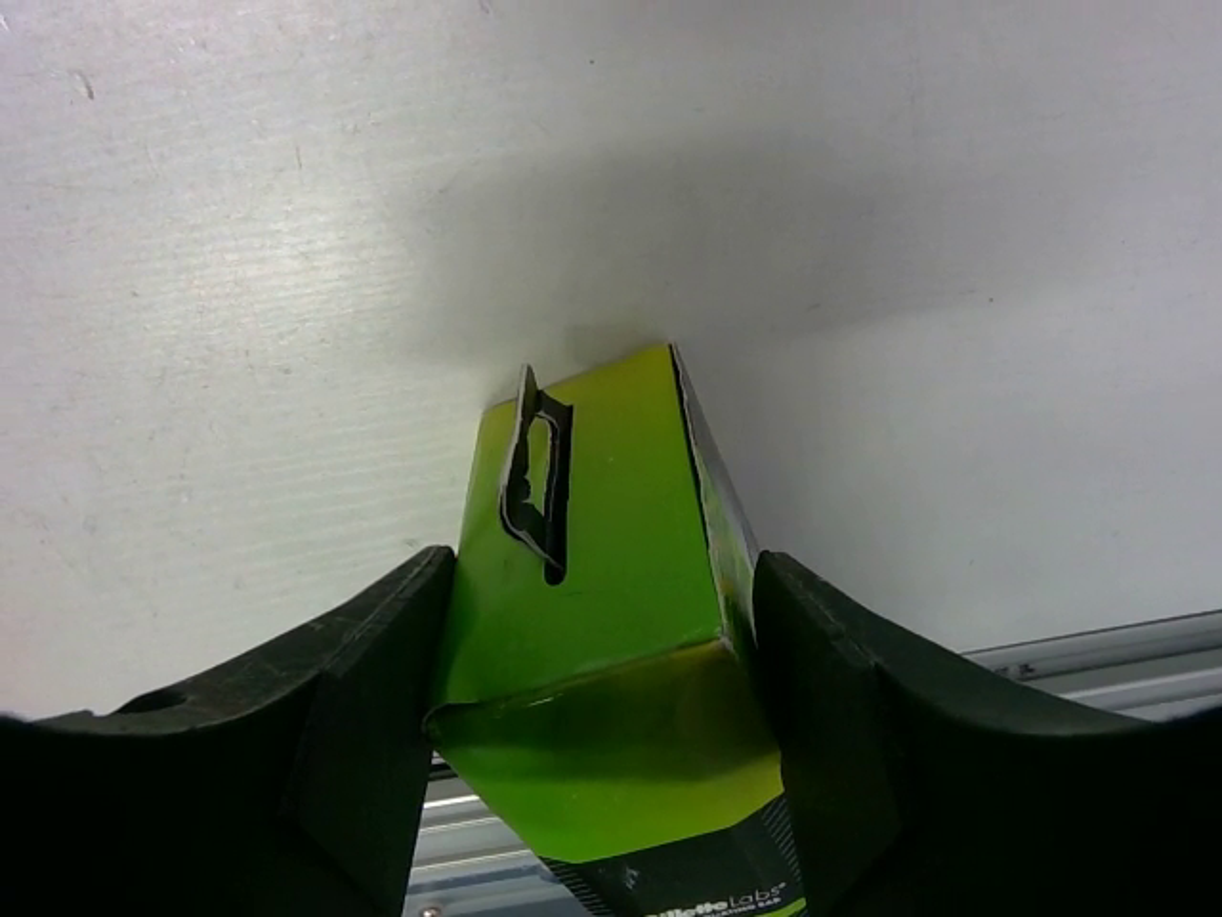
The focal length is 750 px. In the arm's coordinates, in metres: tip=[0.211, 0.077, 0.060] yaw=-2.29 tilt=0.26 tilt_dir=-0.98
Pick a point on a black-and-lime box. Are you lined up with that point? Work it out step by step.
Black-and-lime box: at (596, 711)
Where the gripper would land: (592, 550)
Gap right in the image ≈ -0.002 m
Gap up in the image ≈ 0.004 m
Image right, in the arm's axes = (cos(yaw), sin(yaw)) = (cos(-2.29), sin(-2.29)) = (-0.659, -0.752)
Image up, in the arm's axes = (-sin(yaw), cos(yaw)) = (0.752, -0.659)
Move = gap right × image right + gap up × image up = -0.002 × (-0.659, -0.752) + 0.004 × (0.752, -0.659) = (0.004, -0.001) m
New position = tip + move = (0.211, 0.077) + (0.004, -0.001) = (0.215, 0.076) m
Length of the move = √(0.004² + (-0.001)²) = 0.004 m
Lined up (within 0.02 m)? 0.004 < 0.02, so yes
